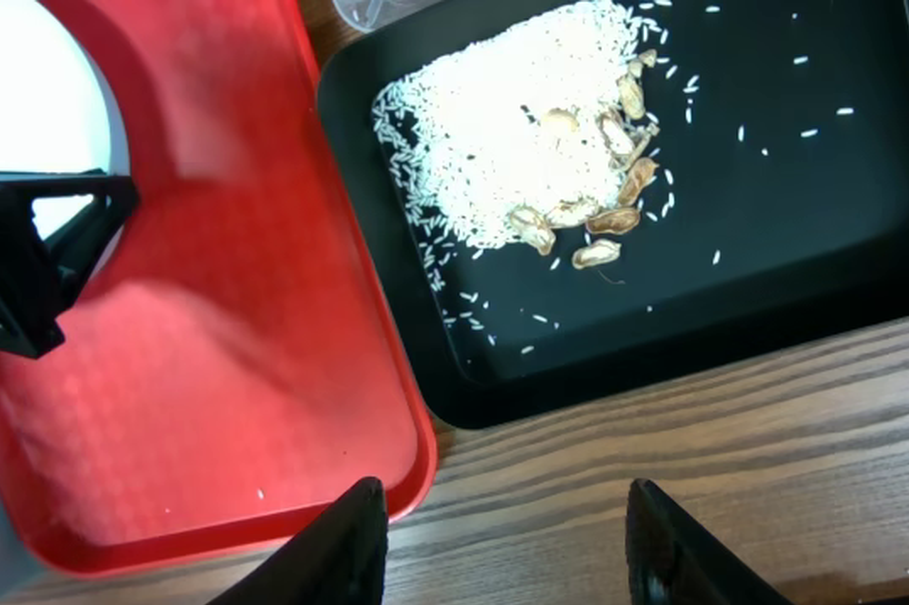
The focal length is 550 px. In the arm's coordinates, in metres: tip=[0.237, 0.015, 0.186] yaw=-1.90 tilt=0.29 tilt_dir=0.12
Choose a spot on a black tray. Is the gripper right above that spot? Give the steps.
Black tray: at (820, 213)
Going straight down, the gripper lands at: (556, 309)
Error right in the picture ≈ 0.123 m
Error up in the picture ≈ 0.049 m
Picture right, in the arm's axes = (cos(yaw), sin(yaw)) = (cos(-1.90), sin(-1.90)) = (-0.323, -0.946)
Picture up, in the arm's axes = (-sin(yaw), cos(yaw)) = (0.946, -0.323)
Move = error right * picture right + error up * picture up = 0.123 * (-0.323, -0.946) + 0.049 * (0.946, -0.323) = (0.007, -0.132) m
New position = tip + move = (0.237, 0.015) + (0.007, -0.132) = (0.244, -0.117) m
Distance to move = sqrt(0.007^2 + (-0.132)^2) = 0.132 m
Lined up (within 0.02 m)? 0.132 >= 0.02, so no
